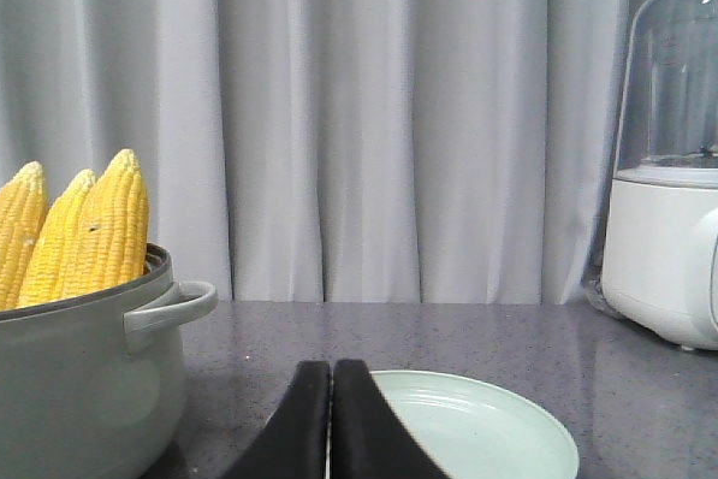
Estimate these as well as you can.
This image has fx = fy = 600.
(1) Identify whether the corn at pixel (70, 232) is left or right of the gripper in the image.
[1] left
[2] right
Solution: 1
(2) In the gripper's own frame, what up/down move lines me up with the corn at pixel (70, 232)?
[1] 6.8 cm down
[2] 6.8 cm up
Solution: 1
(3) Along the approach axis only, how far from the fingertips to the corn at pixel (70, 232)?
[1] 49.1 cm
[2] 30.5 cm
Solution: 2
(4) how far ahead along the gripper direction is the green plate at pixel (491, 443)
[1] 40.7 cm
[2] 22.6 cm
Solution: 2
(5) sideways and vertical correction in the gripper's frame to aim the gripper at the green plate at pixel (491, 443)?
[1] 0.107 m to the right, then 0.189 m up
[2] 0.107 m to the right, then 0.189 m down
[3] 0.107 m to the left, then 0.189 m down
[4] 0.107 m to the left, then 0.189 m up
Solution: 2
